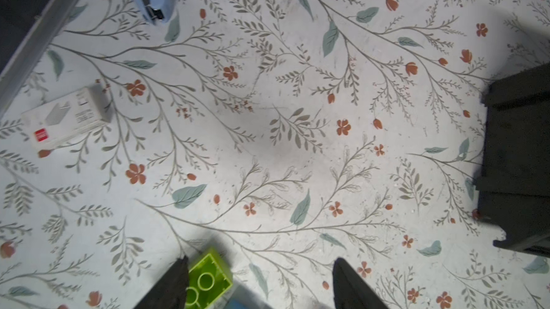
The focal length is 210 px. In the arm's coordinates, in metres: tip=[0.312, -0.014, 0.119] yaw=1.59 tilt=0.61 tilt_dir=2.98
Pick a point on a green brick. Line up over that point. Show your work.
Green brick: at (210, 276)
Spot straight below the gripper: (245, 222)
Gap right in the image ≈ -0.030 m
Gap up in the image ≈ -0.037 m
Image right, in the arm's axes = (cos(yaw), sin(yaw)) = (cos(1.59), sin(1.59)) = (-0.019, 1.000)
Image up, in the arm's axes = (-sin(yaw), cos(yaw)) = (-1.000, -0.019)
Move = gap right × image right + gap up × image up = -0.030 × (-0.019, 1.000) + (-0.037) × (-1.000, -0.019) = (0.038, -0.029) m
Target = tip + move = (0.312, -0.014) + (0.038, -0.029) = (0.350, -0.043) m
Length of the move = √(0.038² + (-0.029)²) = 0.048 m
Lined up already (within 0.02 m)? 0.048 ≥ 0.02, so no
